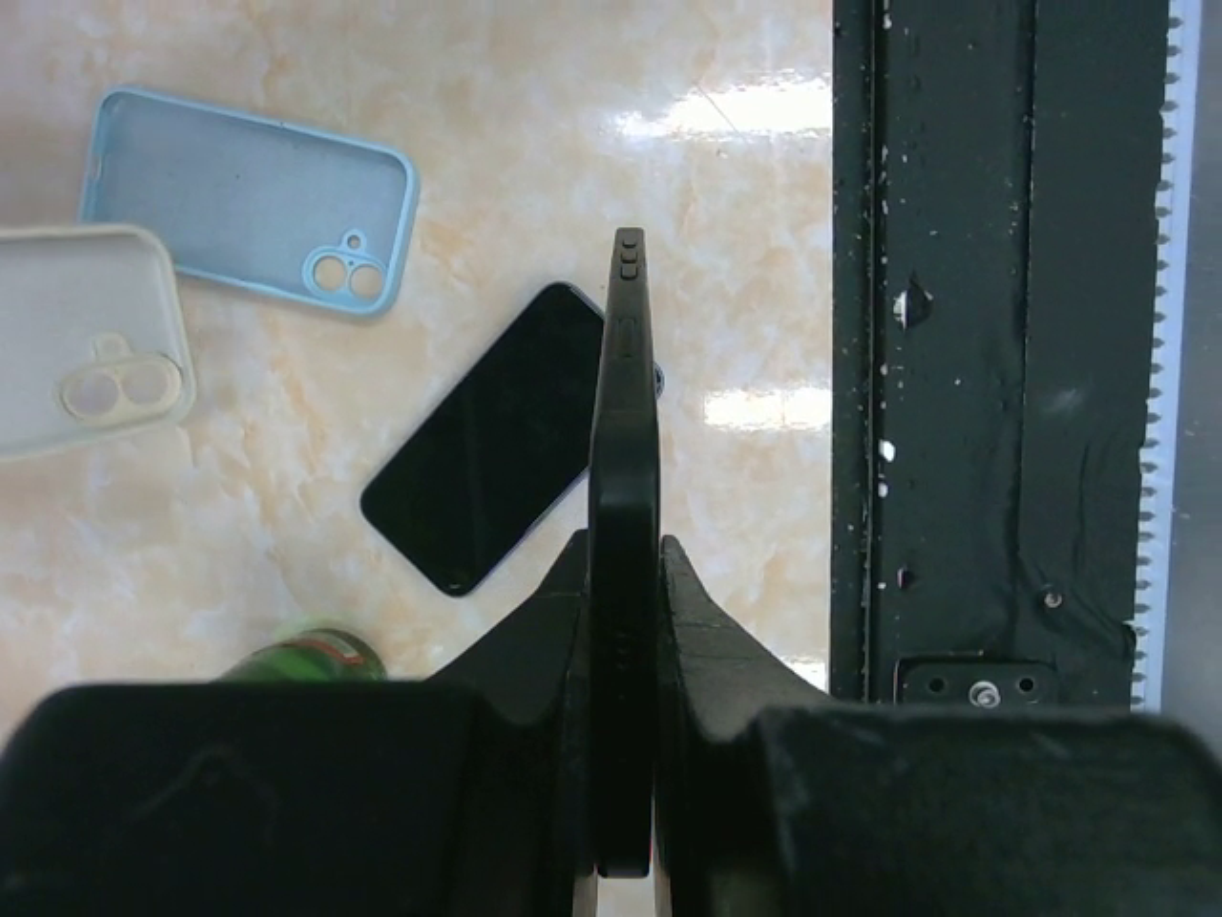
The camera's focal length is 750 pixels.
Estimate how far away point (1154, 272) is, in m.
0.316
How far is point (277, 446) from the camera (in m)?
0.357
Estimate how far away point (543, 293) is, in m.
0.333
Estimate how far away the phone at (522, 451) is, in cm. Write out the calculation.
True span: about 7.1 cm
Opposite edges: (452, 389), (568, 492)
Apparent span = sqrt((568 - 452)^2 + (492 - 389)^2) = 155 px
Depth = focal length * true span / apparent span = 750 * 7.1 / 155 = 34.4 cm
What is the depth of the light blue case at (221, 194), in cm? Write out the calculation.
True span: about 15.7 cm
Opposite edges: (89, 162), (408, 240)
Apparent span = sqrt((408 - 89)^2 + (240 - 162)^2) = 328 px
Depth = focal length * true span / apparent span = 750 * 15.7 / 328 = 35.9 cm
